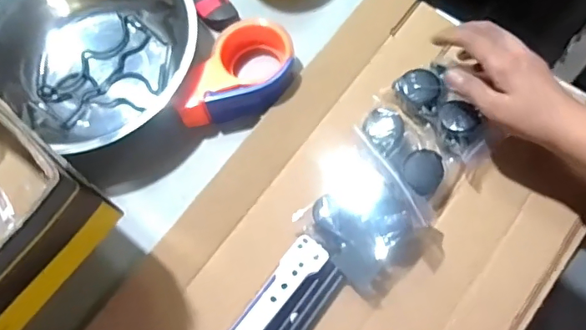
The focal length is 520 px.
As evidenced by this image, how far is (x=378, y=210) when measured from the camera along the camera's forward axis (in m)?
0.496

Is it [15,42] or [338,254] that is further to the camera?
[15,42]

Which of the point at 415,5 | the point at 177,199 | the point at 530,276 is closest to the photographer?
the point at 530,276

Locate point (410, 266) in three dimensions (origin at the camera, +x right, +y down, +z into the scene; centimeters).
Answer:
(11.7, 10.1, 51.3)

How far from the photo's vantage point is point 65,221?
1.245 feet

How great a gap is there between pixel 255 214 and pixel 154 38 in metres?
0.255

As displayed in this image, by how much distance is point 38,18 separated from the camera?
0.610m

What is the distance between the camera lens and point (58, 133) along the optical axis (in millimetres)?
584

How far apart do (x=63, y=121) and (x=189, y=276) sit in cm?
23.5

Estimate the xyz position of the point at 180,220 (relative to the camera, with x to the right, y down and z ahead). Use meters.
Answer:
(-0.115, 0.057, 0.530)

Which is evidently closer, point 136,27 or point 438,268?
point 438,268

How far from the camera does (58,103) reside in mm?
595

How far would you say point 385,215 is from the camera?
0.491m

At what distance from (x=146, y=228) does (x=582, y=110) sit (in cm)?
43.0

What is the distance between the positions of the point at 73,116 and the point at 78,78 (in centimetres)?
4.9

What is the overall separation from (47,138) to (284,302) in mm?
323

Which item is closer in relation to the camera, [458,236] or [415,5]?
[458,236]

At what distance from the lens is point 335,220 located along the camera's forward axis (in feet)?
1.636

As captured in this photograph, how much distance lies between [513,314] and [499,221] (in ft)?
0.296

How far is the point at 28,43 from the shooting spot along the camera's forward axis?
0.606 m

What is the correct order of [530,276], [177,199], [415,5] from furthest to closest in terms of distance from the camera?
[415,5]
[177,199]
[530,276]

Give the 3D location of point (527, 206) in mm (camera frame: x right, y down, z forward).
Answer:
(237, 42, 519)

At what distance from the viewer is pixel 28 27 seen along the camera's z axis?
0.602 m
